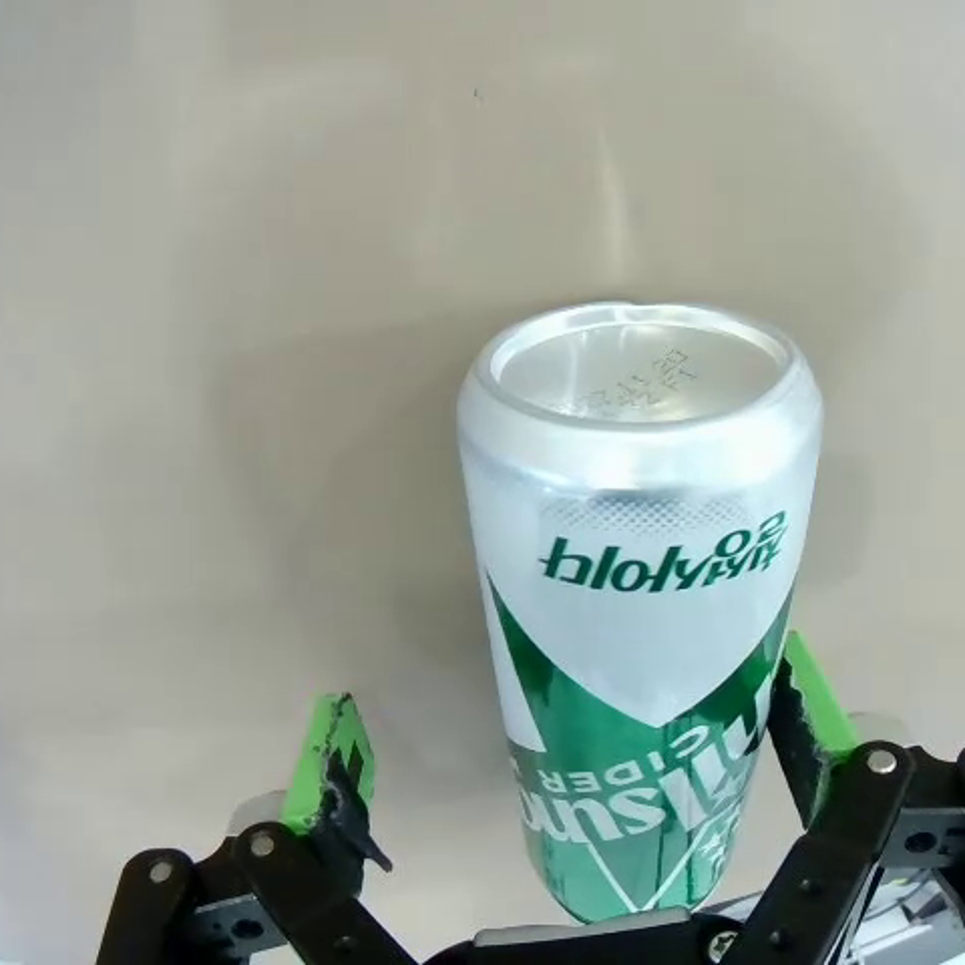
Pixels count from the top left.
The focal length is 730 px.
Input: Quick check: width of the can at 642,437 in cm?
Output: 5.0 cm
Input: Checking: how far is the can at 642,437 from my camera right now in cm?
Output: 9.3 cm
